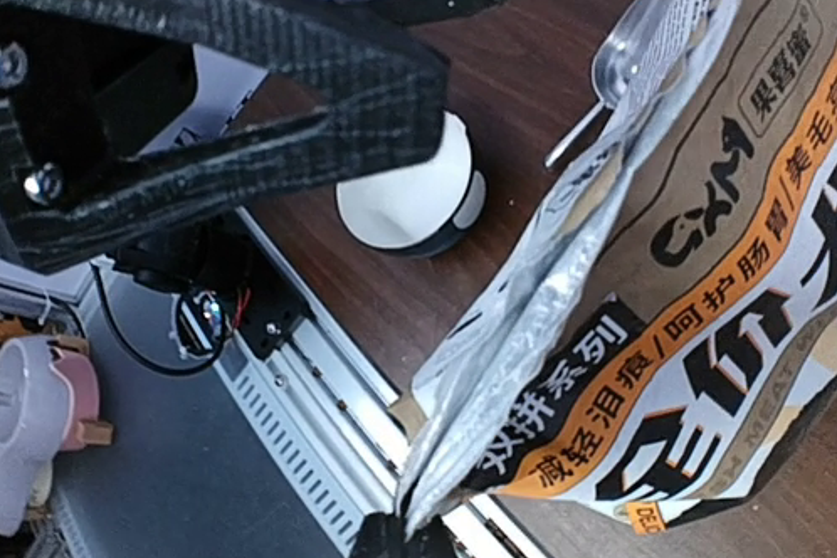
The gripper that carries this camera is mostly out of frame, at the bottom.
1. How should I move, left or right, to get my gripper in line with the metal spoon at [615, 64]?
right
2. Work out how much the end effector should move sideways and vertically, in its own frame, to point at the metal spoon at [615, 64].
right: 0.165 metres; up: 0.042 metres
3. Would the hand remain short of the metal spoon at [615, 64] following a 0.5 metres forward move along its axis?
no
